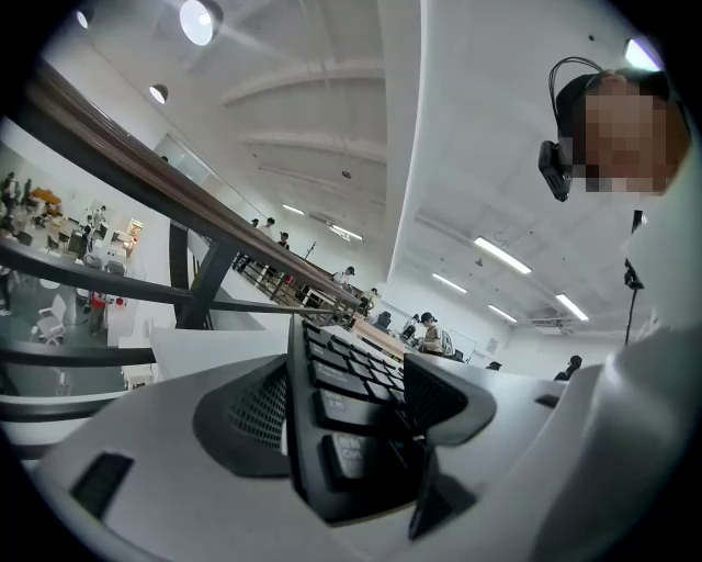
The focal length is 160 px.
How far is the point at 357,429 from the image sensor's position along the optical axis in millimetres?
59

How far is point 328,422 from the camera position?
56 millimetres

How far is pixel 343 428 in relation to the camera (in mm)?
58
